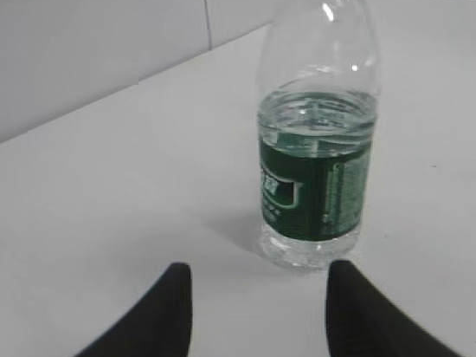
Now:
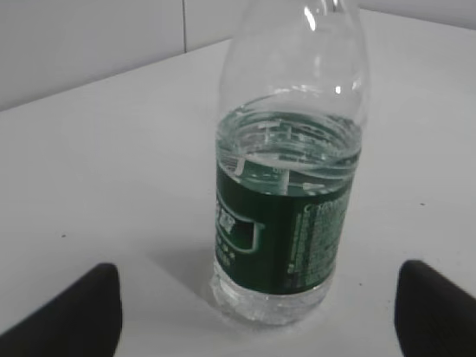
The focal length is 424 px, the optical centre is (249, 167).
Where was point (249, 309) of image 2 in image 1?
[293, 256]
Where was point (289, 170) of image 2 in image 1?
[318, 138]
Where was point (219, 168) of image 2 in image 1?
[262, 142]
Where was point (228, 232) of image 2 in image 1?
[273, 193]
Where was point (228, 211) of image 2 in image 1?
[272, 176]
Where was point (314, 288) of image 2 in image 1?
[346, 234]
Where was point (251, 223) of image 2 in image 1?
[291, 183]
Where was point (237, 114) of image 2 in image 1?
[273, 96]
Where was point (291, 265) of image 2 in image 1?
[325, 215]
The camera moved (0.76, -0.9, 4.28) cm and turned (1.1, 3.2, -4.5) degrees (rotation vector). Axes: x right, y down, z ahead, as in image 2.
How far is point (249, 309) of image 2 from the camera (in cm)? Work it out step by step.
Match in image 1: (293, 256)
Lens distortion: small
Without the rotation = (293, 256) rotated by (-1.1, -3.2, 4.5) degrees = (262, 266)
Parallax in y = 266 - 309 = -43 px
Pixels from centre = 266 - 167 = 99 px
Depth = (focal length * move down - pixels from centre * move ahead) / parallax = (424 * (-0.9) - 99 * 4.28) / (-43) = (-381.6 - 423.72) / (-43) = -805.32 / (-43) = 18.7 cm
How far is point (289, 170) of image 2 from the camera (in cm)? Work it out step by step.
Match in image 1: (318, 138)
Lens distortion: small
Without the rotation = (318, 138) rotated by (-1.1, -3.2, 4.5) degrees = (296, 151)
Parallax in y = 151 - 170 = -19 px
Pixels from centre = 151 - 167 = -16 px
Depth = (focal length * move down - pixels from centre * move ahead) / parallax = (424 * (-0.9) - (-16) * 4.28) / (-19) = (-381.6 - (-68.48)) / (-19) = -313.12 / (-19) = 16.5 cm
